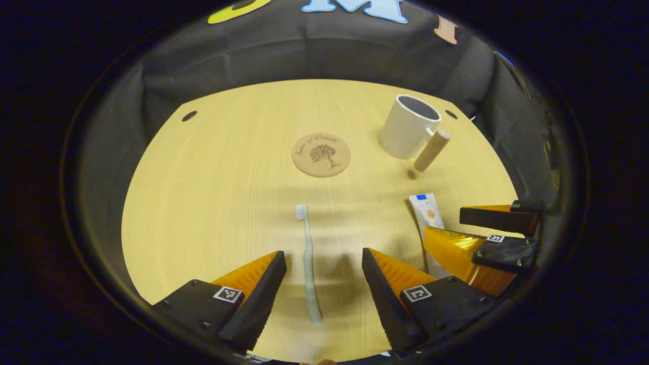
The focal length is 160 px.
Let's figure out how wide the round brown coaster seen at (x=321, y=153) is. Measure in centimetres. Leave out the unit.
9.5
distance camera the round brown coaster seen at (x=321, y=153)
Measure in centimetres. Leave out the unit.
26.0
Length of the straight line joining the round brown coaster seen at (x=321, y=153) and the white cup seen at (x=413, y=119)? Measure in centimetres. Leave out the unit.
16.1
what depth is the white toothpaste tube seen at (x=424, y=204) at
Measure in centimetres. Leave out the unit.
20.8
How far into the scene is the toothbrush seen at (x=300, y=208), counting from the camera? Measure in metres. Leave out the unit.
0.214
